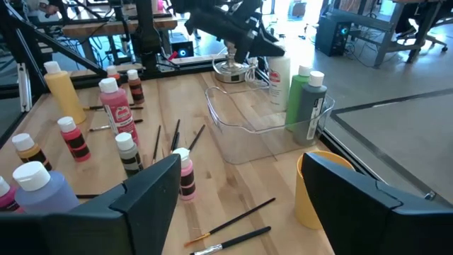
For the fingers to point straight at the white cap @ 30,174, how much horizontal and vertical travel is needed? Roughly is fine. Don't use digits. Left twenty-two centimetres, down eight centimetres.
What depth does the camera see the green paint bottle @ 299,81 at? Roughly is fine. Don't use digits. Forty-nine centimetres.
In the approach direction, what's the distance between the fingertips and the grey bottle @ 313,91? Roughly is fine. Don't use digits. Thirty-five centimetres.
